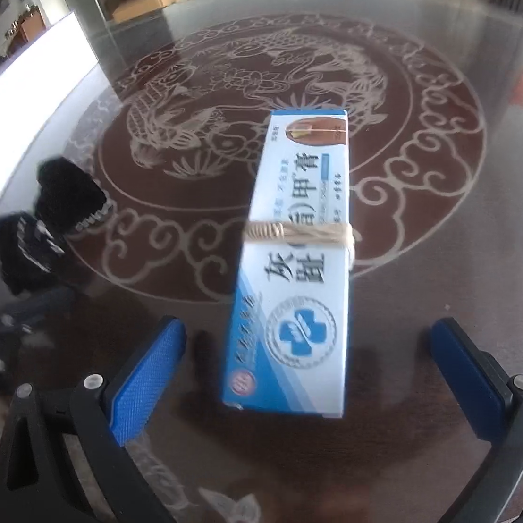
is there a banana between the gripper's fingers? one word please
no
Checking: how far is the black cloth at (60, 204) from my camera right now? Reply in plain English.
The z-distance from the camera to the black cloth at (60, 204) is 13.3 centimeters.
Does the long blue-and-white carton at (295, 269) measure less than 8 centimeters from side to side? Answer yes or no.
yes
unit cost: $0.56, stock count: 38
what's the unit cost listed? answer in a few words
$0.56
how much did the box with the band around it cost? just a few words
can't tell from the photo
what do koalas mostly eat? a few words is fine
eucalyptus leaves
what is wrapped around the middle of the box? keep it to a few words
a tan rubber band
